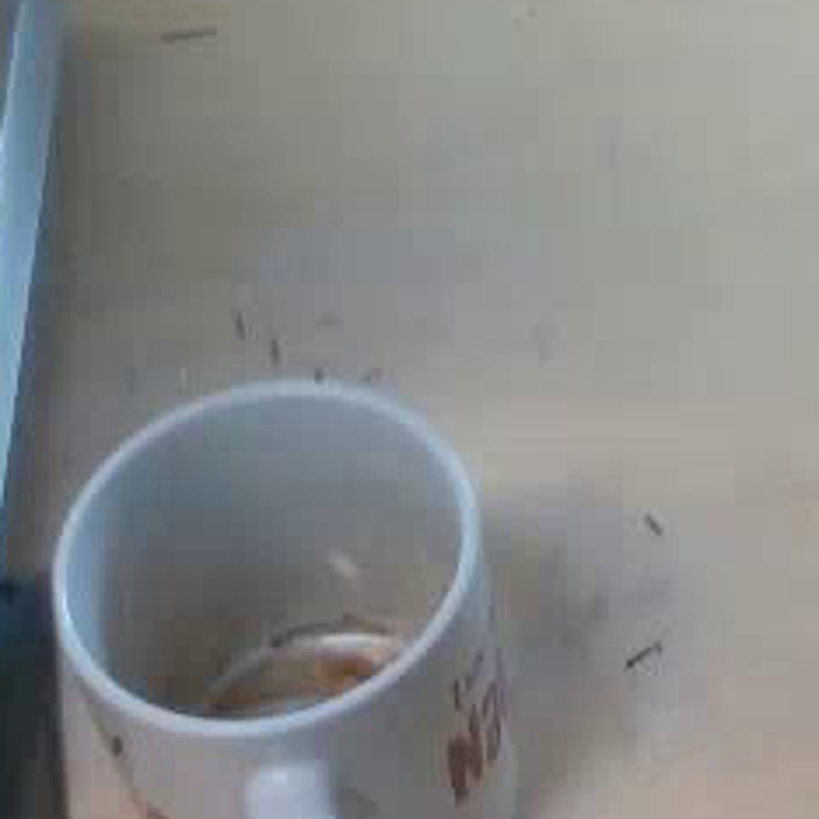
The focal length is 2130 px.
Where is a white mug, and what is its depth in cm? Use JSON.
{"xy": [281, 540], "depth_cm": 46.0}
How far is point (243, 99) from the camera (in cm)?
64.8
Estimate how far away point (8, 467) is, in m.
0.548
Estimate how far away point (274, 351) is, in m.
0.574
